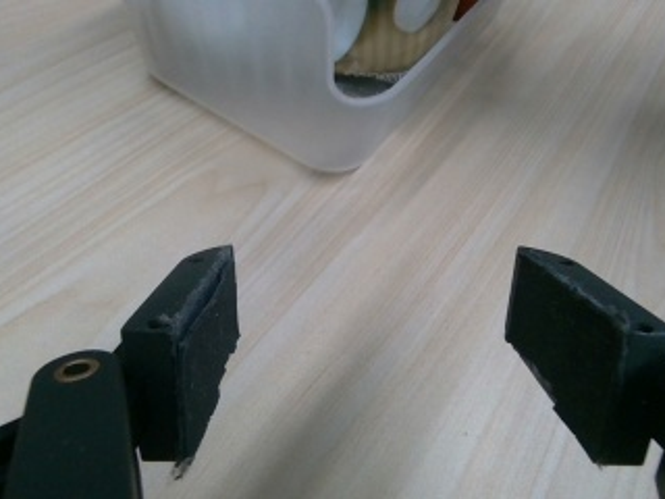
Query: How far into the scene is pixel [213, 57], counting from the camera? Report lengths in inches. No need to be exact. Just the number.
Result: 7
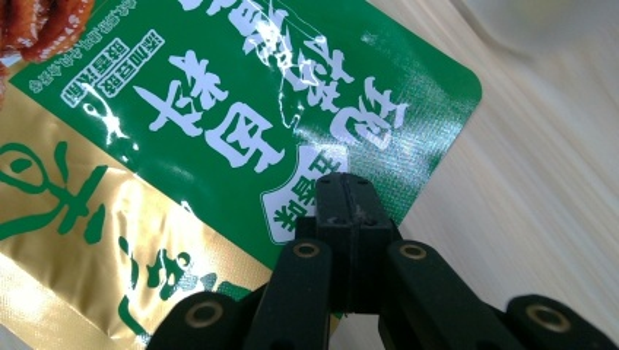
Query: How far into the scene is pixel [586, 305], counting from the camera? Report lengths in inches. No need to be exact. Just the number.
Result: 4
